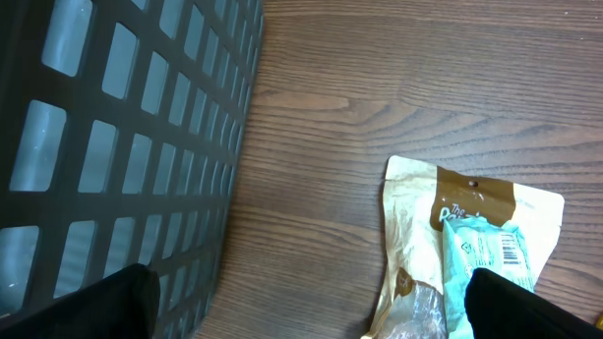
| 3D distance between pixel (211, 104) and pixel (480, 200) | 9 inches. |
| camera-to-pixel (27, 135) distance | 3 inches. |
| pixel (150, 129) ↔ pixel (21, 192) distance | 2 inches. |
| pixel (21, 192) camera depth | 3 inches. |
| est. distance pixel (27, 135) to pixel (583, 192) | 15 inches. |
